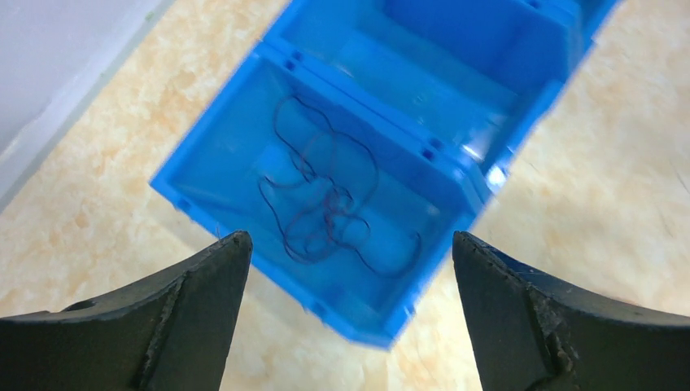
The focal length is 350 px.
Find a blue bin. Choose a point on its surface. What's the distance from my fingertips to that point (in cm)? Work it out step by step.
Where the fingertips would meet: at (350, 241), depth ≈ 14.9 cm
Blue bin: at (343, 154), depth ≈ 38.3 cm
Forward = object depth − fingertip depth = 38.3 − 14.9 = 23.4 cm
Right of the fingertips ≈ -0.7 cm
Down from the fingertips ≈ -6.4 cm
Straight-line distance = √(forward² + right² + down²) = √(23.4² + (-0.7)² + (-6.4)²) = 24.3 cm
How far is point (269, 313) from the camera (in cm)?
36.9
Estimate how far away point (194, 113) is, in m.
0.41
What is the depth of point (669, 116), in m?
0.36
